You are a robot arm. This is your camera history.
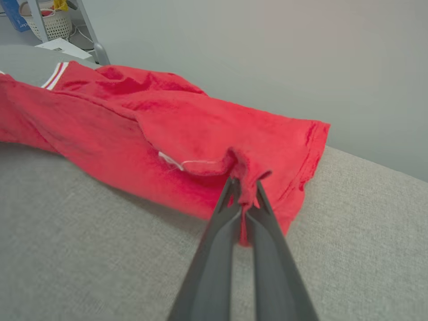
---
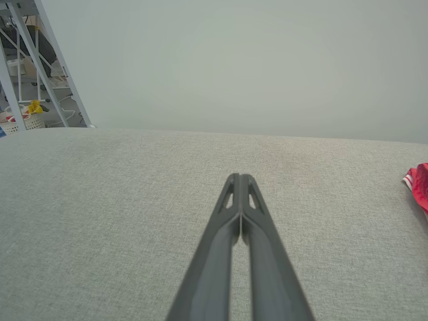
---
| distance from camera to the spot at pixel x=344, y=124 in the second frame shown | 585 millimeters |
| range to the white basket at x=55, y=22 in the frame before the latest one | 1264 millimeters |
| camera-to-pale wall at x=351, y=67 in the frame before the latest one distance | 360 millimeters |
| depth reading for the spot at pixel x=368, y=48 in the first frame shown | 328 millimeters |
